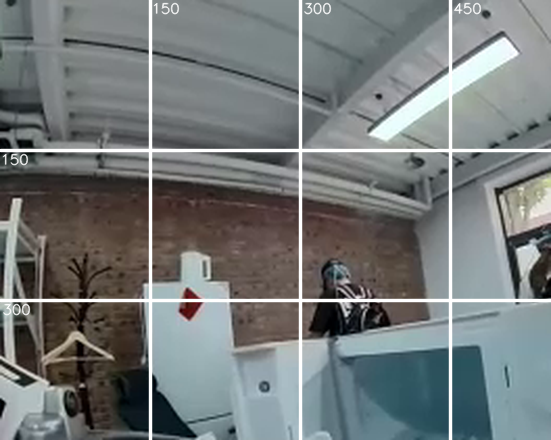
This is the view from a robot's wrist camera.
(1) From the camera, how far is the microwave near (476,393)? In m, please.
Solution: 0.24
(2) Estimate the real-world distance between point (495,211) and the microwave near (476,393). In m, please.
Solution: 3.34
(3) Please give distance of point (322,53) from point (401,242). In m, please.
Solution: 2.28
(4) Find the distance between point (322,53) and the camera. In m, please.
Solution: 2.15
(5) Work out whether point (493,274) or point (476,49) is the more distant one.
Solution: point (493,274)
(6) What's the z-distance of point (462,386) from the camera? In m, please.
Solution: 0.26
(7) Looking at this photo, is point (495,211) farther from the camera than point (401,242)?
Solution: nope
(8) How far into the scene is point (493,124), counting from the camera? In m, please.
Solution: 2.51
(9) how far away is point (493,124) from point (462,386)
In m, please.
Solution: 3.06
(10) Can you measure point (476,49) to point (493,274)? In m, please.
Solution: 2.19
